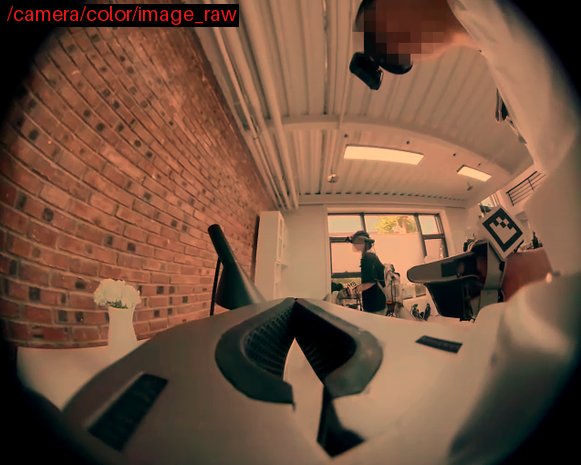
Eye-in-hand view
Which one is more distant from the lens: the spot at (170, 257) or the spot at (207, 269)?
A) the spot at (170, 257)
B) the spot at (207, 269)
B) the spot at (207, 269)
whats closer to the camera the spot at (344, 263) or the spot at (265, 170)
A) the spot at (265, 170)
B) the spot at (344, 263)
A) the spot at (265, 170)
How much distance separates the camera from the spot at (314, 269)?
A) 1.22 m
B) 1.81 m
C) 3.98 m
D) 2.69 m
D) 2.69 m
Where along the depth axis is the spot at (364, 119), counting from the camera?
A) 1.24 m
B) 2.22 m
A) 1.24 m
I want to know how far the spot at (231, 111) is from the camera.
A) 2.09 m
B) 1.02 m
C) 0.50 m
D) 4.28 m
B) 1.02 m
